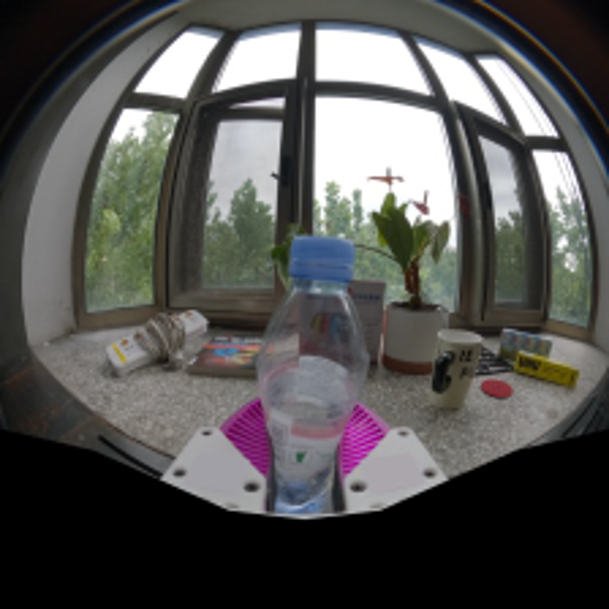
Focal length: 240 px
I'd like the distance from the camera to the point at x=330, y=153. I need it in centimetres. 83.2 cm
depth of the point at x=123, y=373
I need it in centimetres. 39.9 cm
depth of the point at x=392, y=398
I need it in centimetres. 39.9 cm
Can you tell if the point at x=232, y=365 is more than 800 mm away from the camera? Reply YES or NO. NO
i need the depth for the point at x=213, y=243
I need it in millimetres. 898 mm
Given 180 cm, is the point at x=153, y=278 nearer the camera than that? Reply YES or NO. YES
